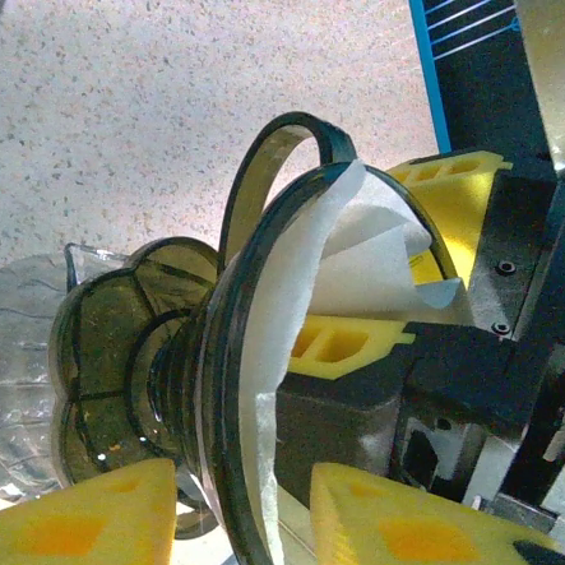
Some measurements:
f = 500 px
tool tip to the dripper seen at x=123, y=332 along axis: 2.4 inches
